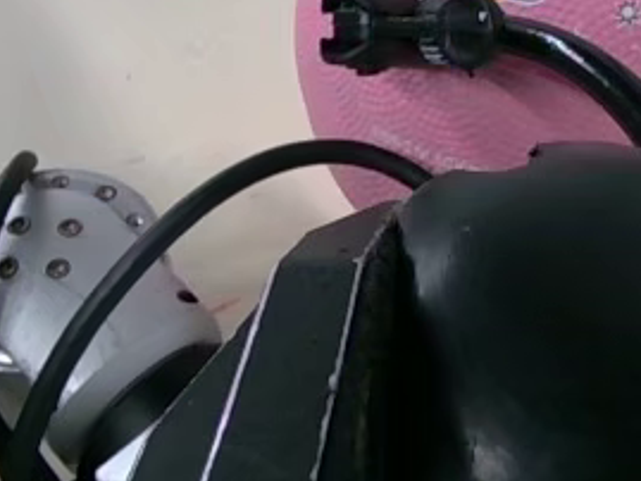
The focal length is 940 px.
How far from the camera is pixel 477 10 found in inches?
6.78

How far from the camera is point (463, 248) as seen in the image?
0.077 metres

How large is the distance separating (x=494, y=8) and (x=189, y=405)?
0.126m

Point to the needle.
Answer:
(403, 32)

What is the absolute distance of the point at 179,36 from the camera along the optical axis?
0.477 metres

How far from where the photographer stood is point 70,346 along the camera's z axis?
216mm

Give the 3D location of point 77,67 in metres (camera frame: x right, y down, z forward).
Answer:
(-0.118, -0.086, 0.478)

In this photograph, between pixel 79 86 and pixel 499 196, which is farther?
pixel 79 86

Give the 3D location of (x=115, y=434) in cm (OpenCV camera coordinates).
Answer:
(-4.6, 4.4, 22.7)

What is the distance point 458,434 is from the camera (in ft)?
0.231

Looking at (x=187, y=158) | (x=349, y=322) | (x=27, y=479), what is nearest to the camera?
(x=349, y=322)

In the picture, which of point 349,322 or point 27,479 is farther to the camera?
point 27,479

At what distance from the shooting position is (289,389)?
0.211 ft

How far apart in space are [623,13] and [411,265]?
0.448 feet

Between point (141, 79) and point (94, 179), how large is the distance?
20.9cm

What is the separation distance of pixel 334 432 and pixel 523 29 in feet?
0.408

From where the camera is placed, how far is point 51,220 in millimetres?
249

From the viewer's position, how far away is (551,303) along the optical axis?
0.237 ft
